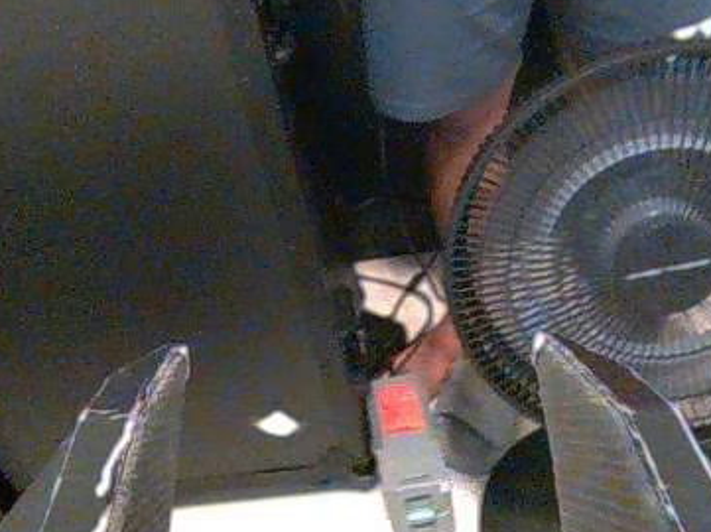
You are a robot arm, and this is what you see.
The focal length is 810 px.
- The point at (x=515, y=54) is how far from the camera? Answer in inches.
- ~33.9 in
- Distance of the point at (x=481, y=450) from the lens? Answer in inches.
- ~40.3 in
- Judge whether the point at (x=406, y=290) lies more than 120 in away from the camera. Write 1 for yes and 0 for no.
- 0
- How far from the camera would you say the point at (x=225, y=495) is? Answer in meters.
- ~1.038 m
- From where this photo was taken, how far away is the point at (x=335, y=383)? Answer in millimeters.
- ~865 mm
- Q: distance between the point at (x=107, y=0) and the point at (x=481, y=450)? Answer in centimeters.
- ~70.2 cm
